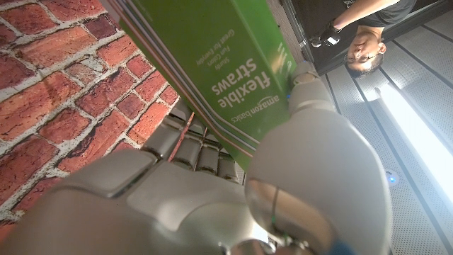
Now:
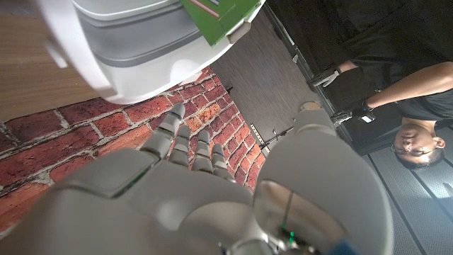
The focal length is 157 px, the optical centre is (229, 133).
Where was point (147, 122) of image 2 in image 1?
[81, 23]
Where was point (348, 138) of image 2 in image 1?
[311, 60]
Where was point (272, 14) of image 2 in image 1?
out of view
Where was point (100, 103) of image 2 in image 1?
out of view
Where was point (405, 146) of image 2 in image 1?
[355, 54]
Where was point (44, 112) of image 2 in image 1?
out of view
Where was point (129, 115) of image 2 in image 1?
[51, 9]
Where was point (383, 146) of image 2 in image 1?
[339, 65]
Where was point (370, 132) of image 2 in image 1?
[330, 51]
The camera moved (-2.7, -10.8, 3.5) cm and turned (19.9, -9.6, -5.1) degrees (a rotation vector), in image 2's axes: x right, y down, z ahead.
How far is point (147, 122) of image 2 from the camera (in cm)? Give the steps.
Match in image 1: (81, 23)
Lens distortion: small, but non-square pixels can throw off triangulation
Depth by eye ~ 57.2 cm
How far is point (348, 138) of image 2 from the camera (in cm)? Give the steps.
Match in image 1: (311, 60)
Lens distortion: small, but non-square pixels can throw off triangulation
Depth by eye ~ 178.0 cm
